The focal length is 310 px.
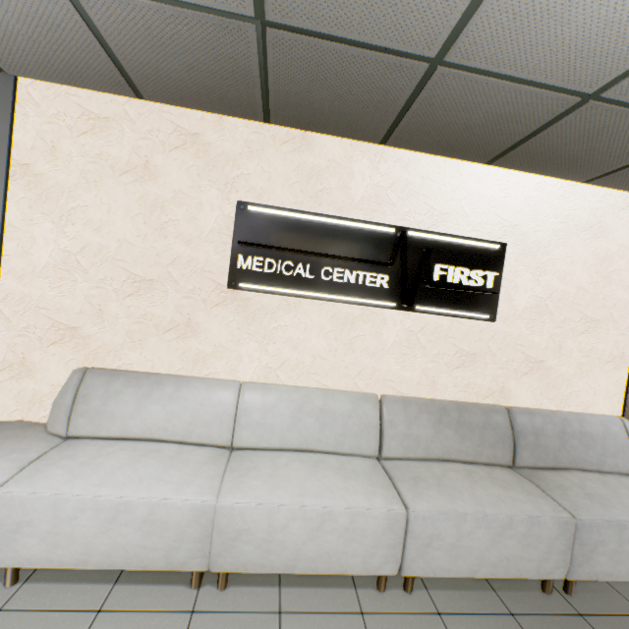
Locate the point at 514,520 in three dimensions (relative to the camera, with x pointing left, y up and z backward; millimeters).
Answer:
(-1341, -1381, -2109)

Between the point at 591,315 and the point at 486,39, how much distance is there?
9.13 ft

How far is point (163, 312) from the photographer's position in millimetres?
2660

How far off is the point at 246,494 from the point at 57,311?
6.95 feet

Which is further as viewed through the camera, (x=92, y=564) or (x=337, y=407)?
(x=337, y=407)

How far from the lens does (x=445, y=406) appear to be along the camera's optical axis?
2.81 metres

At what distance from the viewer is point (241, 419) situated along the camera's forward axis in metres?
2.50

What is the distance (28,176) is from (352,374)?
10.2 ft

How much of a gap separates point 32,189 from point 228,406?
2.33m

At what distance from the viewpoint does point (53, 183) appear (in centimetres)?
252

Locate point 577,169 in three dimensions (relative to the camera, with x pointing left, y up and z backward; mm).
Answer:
(-2312, 1275, -2766)

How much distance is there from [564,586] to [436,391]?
5.10 ft

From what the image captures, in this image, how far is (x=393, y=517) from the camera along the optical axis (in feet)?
6.61

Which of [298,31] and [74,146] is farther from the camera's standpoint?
[74,146]

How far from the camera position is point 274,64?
6.46 feet

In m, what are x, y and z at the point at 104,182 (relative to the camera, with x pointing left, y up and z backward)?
(1.71, 1.08, -2.56)

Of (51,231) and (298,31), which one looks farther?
(51,231)

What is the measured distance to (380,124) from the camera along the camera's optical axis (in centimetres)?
246

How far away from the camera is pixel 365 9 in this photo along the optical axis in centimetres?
154

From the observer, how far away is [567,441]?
285cm

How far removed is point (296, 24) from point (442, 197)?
71.8 inches
